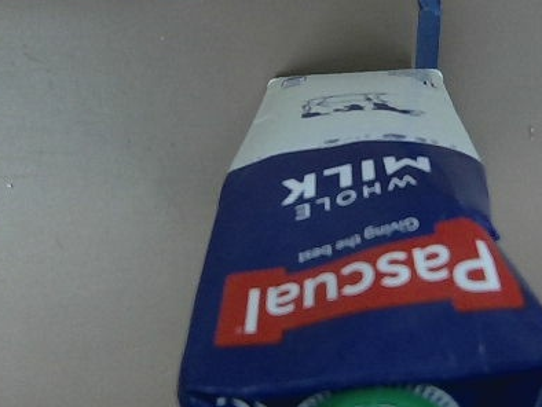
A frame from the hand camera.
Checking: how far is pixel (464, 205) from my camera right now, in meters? 0.145m
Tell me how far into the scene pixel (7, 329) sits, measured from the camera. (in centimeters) 33.8cm
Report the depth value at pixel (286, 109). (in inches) 8.6in
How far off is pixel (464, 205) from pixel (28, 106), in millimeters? 211mm
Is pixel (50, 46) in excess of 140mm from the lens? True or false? true
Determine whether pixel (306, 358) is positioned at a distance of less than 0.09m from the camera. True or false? false
